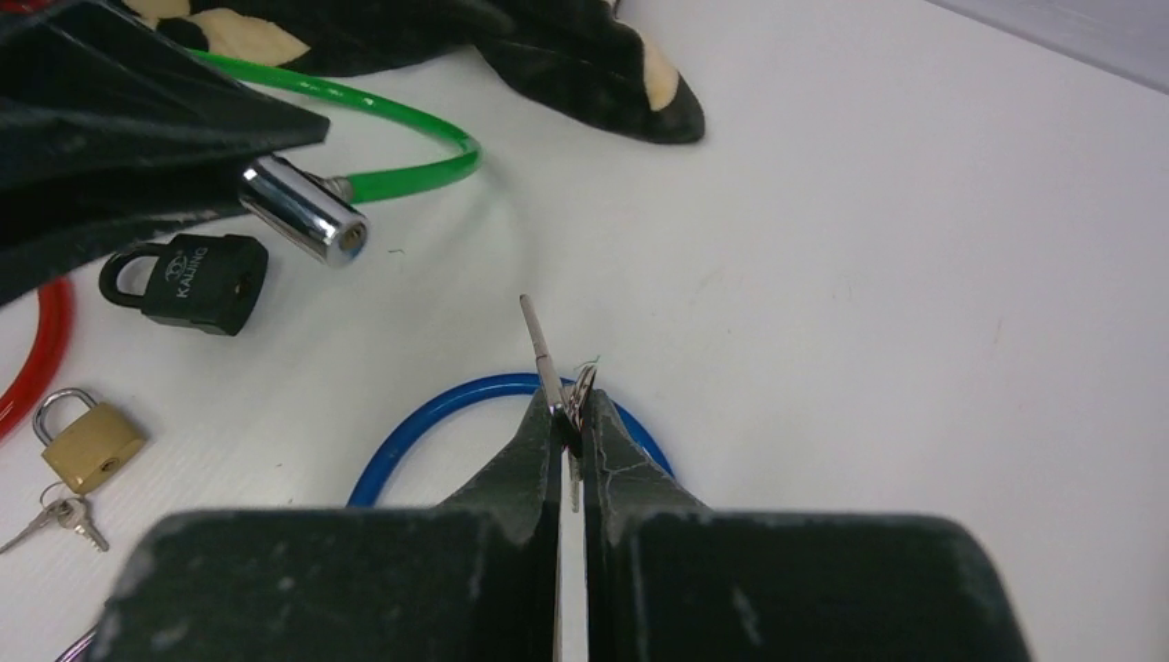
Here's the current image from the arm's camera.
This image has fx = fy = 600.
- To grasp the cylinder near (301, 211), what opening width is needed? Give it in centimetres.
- 2.1 centimetres
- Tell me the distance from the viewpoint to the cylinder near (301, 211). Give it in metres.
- 0.197 metres
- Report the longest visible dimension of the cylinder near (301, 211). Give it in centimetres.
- 4.6 centimetres
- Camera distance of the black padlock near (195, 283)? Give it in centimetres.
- 32.2 centimetres
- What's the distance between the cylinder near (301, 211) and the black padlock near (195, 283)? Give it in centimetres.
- 17.2 centimetres
